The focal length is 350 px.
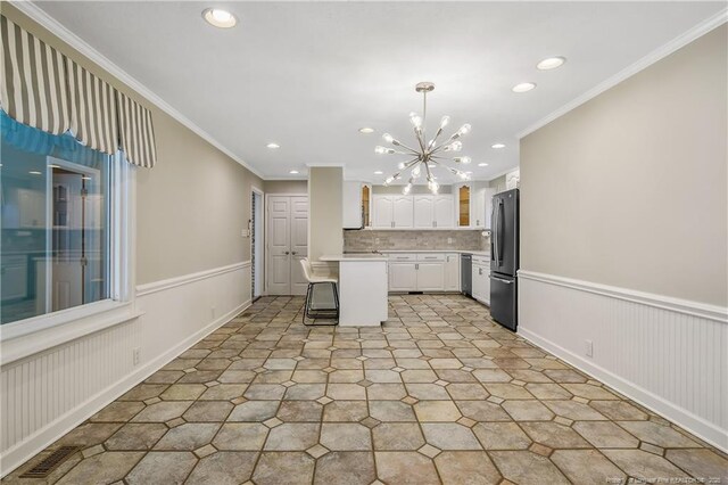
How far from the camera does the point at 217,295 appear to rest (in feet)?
15.3

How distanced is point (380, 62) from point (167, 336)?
10.2 ft

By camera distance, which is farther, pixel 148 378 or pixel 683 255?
pixel 148 378

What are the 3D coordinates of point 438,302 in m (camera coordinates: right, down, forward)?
(1.40, 1.12, 6.57)

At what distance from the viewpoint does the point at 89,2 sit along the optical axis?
6.24 feet

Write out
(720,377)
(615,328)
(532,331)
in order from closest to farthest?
(720,377)
(615,328)
(532,331)

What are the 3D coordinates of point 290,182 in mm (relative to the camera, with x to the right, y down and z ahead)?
(-1524, -1240, 7250)

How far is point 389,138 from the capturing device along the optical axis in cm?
293

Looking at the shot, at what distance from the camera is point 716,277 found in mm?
2045

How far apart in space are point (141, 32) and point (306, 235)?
17.0 ft

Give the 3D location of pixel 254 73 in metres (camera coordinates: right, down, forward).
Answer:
(-0.84, -1.30, 2.69)

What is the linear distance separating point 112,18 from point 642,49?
334cm

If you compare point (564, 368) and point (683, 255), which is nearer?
point (683, 255)

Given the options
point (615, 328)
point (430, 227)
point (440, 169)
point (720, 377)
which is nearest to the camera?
point (720, 377)

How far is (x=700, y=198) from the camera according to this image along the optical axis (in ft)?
6.97

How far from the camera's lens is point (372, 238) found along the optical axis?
8062 mm

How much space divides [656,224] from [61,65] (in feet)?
13.0

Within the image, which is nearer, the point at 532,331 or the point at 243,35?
the point at 243,35

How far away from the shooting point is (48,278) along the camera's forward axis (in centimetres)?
221

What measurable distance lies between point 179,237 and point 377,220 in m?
4.66

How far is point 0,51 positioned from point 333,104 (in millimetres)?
2221

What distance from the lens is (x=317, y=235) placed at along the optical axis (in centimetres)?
579

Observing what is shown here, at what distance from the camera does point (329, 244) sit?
19.0ft
